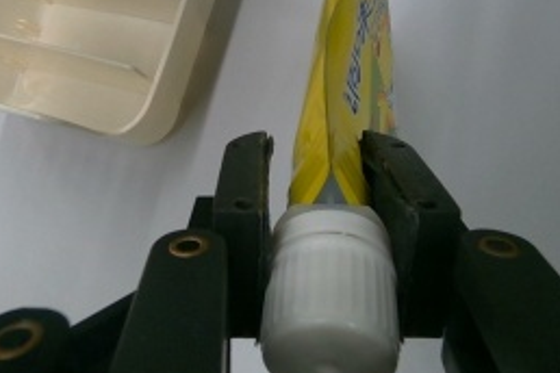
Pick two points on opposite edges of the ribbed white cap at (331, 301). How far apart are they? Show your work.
Physical size ~ 2.1 cm
Opposite edges: (265, 301), (396, 301)
Size in pixels = 396 - 265 = 131 px
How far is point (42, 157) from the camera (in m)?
0.30
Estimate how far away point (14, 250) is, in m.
0.29
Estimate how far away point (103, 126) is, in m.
0.29
